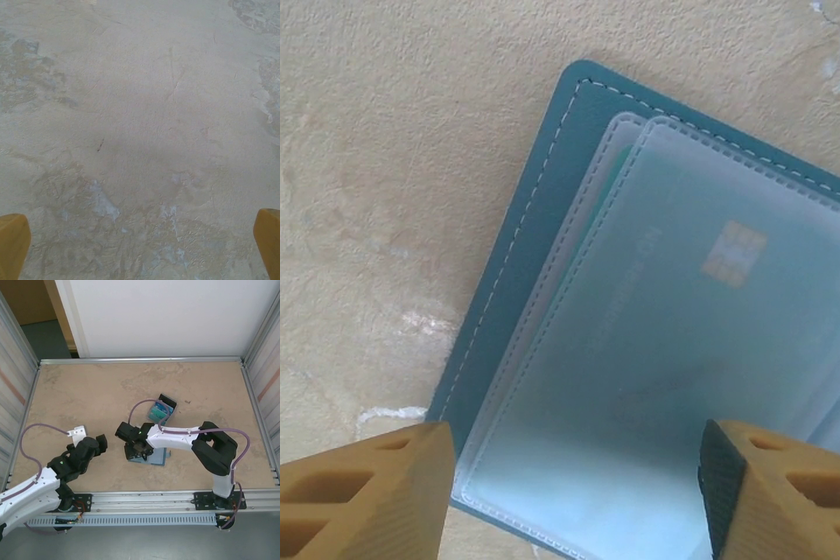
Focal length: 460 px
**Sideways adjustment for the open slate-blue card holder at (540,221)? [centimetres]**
left by 0.8

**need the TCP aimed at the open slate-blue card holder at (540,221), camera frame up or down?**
up

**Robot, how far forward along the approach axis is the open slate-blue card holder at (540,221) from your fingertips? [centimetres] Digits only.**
2.1

